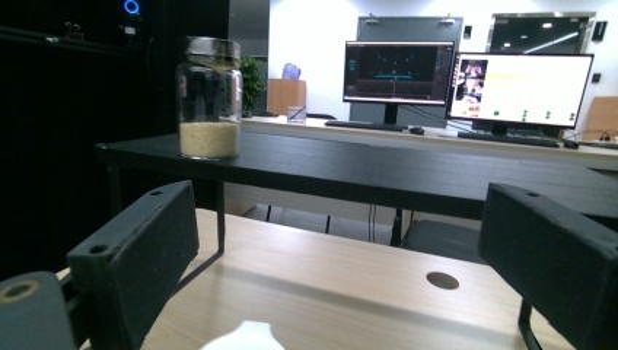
<question>I want to know how far the spot at column 601, row 155 is from the camera. (in feet) Digits only.</question>
<answer>4.3</answer>
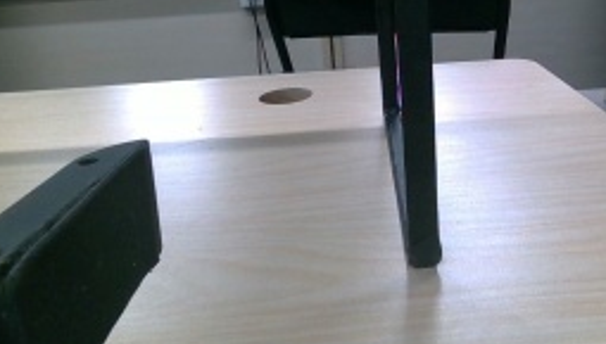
<question>I want to know how far the spot at column 272, row 138 is from the camera. (in feet) Digits only.</question>
<answer>1.3</answer>
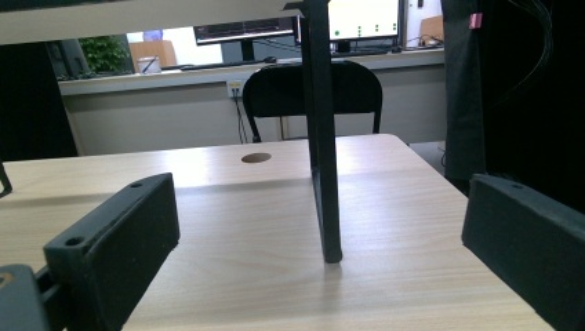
<question>I want to know how far the spot at column 406, row 116 is from the camera. (in feet) Digits only.</question>
<answer>5.2</answer>
